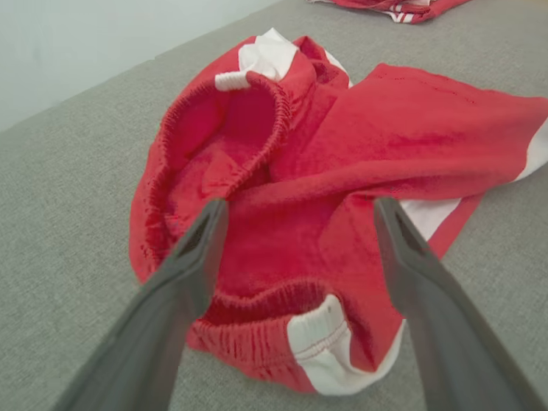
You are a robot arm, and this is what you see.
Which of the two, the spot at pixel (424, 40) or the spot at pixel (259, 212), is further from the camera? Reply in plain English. The spot at pixel (424, 40), by depth.
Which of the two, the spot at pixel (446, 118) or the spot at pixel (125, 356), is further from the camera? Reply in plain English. The spot at pixel (446, 118), by depth.
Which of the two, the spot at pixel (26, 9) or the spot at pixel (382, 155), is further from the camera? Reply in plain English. The spot at pixel (26, 9), by depth.
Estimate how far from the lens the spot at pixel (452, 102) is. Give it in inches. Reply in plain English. 9.1 in or so.
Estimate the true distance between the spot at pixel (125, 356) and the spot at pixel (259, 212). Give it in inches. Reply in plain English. About 4.9 in.
